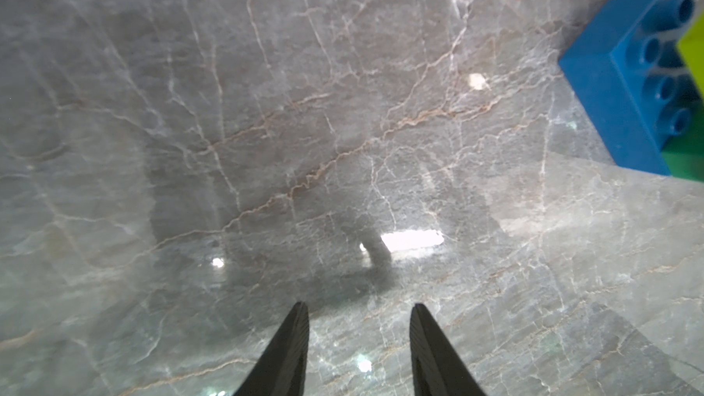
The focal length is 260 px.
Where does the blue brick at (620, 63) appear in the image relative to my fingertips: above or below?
Above.

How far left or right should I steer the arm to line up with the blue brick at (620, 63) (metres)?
0.090 m right.

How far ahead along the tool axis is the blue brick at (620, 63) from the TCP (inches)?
Approximately 1.3 in.

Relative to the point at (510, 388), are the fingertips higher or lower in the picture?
Higher.

